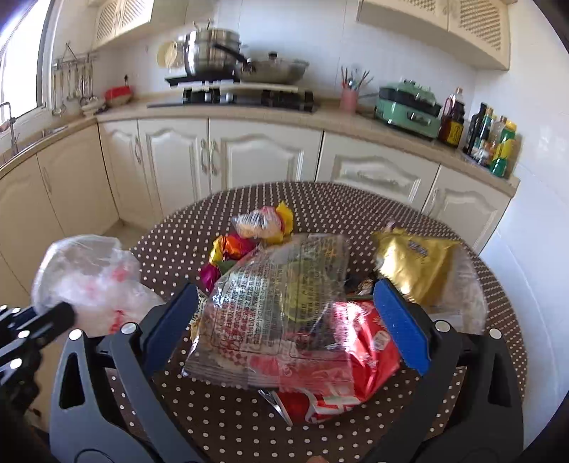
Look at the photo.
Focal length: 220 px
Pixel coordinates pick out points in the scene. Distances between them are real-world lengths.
Q1. How far is pixel (x=332, y=130) to pixel (x=185, y=273)?
A1. Roughly 22.7 inches.

Q2. How far is pixel (x=137, y=113) to pixel (x=436, y=125)?
A2. Roughly 48.5 inches.

Q3. How far is pixel (x=120, y=205) to pixel (x=384, y=354)?
A3. Roughly 59.5 inches.

Q4. Pixel (x=332, y=130) closer than 50 inches to the lens? Yes or no?
A4. yes

